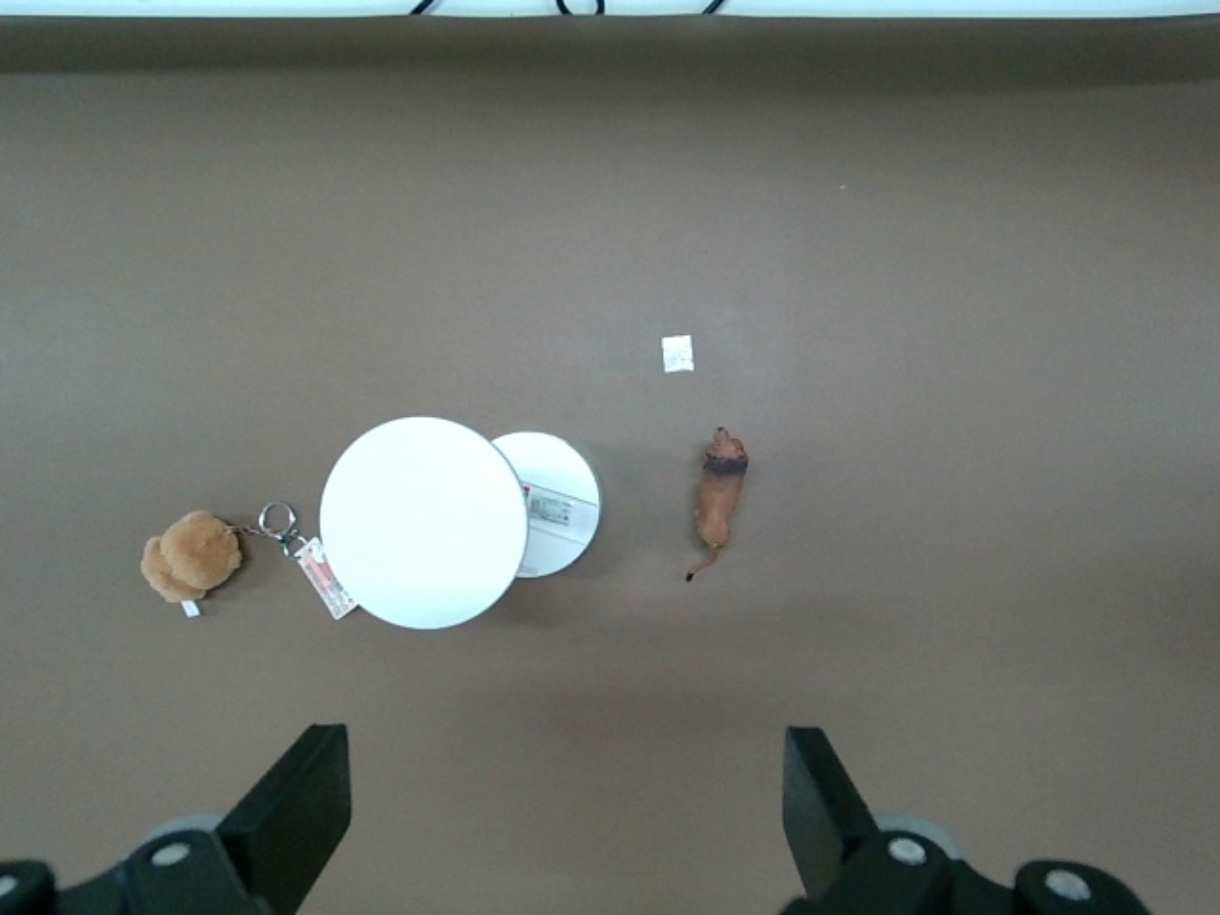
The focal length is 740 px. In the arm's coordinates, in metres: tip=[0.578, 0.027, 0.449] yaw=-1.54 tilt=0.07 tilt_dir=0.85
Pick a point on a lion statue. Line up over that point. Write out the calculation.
Lion statue: at (721, 498)
Spot straight below the gripper: (634, 518)
Error right in the image: about 0.069 m
Error up in the image: about 0.020 m
Image right, in the arm's axes = (cos(yaw), sin(yaw)) = (cos(-1.54), sin(-1.54)) = (0.031, -1.000)
Image up, in the arm's axes = (-sin(yaw), cos(yaw)) = (1.000, 0.031)
Move = error right * image right + error up * image up = 0.069 * (0.031, -1.000) + 0.020 * (1.000, 0.031) = (0.022, -0.068) m
Target = tip + move = (0.578, 0.027) + (0.022, -0.068) = (0.600, -0.041) m
Distance to move = sqrt(0.022^2 + (-0.068)^2) = 0.071 m
Lined up to begin with (within 0.02 m)? 0.071 >= 0.02, so no
